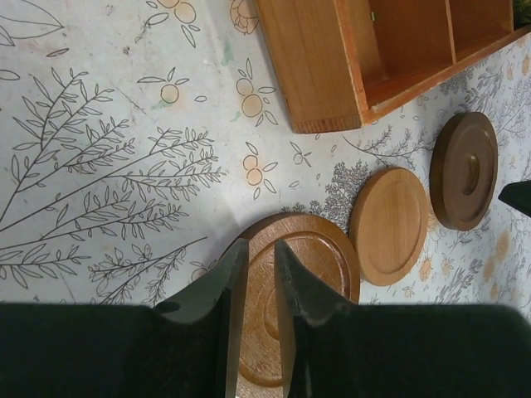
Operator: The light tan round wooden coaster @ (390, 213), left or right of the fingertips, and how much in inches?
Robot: right by 3.7 inches
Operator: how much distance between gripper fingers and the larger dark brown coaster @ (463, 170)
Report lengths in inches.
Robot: 9.3 inches
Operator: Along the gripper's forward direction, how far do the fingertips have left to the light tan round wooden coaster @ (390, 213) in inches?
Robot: 2.5 inches
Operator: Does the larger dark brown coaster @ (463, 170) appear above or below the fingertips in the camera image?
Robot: above
